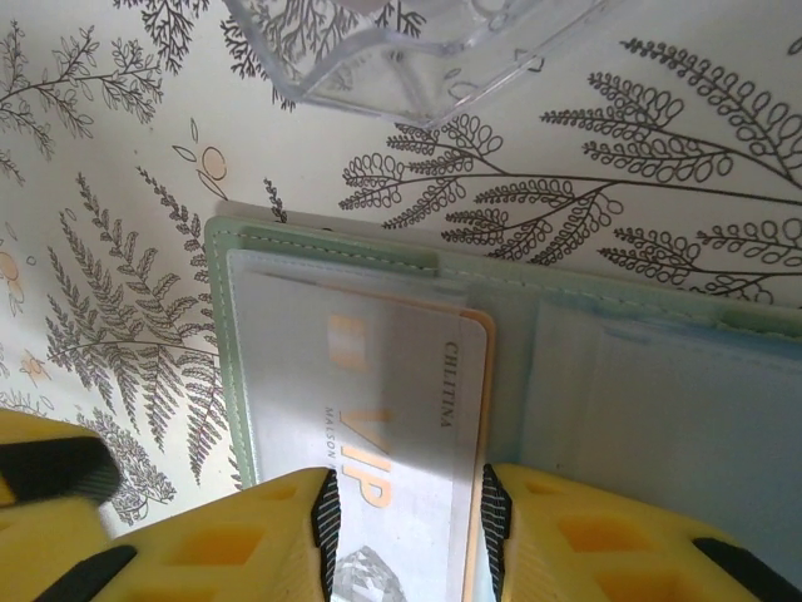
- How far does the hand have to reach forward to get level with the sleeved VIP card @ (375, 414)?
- 0.4 in
